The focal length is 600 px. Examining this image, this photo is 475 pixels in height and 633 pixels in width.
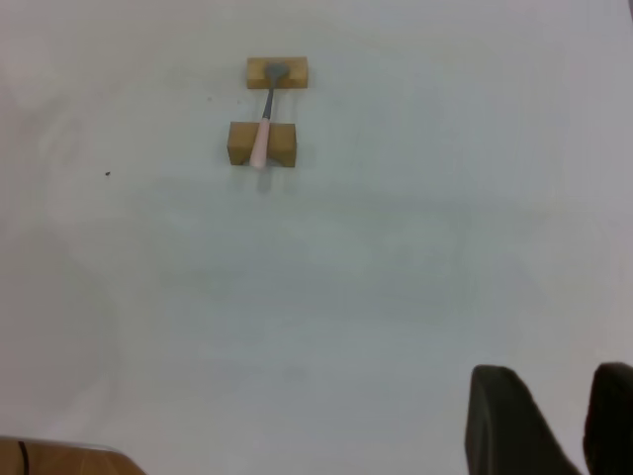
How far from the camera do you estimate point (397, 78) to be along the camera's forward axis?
618mm

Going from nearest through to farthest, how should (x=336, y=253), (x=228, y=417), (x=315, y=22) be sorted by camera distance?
(x=228, y=417), (x=336, y=253), (x=315, y=22)

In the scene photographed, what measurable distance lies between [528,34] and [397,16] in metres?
0.14

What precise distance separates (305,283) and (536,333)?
19.2cm

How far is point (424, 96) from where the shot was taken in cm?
60.7

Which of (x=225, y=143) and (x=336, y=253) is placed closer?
(x=336, y=253)

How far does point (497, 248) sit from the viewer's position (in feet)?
1.72

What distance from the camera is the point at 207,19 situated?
0.66 metres

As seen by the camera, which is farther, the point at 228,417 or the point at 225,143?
the point at 225,143

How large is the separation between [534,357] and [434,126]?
23.9cm

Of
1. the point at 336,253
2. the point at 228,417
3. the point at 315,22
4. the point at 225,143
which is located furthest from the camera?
the point at 315,22

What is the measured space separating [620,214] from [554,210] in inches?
2.27

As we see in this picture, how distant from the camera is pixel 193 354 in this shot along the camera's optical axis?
48.1 cm

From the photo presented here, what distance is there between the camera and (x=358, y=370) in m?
0.47

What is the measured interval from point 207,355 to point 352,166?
0.22m

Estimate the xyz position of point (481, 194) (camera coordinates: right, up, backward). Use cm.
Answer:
(15.5, 4.4, -55.1)

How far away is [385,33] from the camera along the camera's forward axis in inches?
25.54

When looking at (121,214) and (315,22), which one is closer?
(121,214)

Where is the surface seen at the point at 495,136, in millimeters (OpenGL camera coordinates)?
(177, 103, -582)

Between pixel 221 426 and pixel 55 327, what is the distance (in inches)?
6.33

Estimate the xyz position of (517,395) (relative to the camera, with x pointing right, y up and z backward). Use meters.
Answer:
(0.037, -0.028, -0.109)

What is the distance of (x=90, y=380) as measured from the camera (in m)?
0.47

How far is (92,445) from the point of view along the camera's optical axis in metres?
0.45
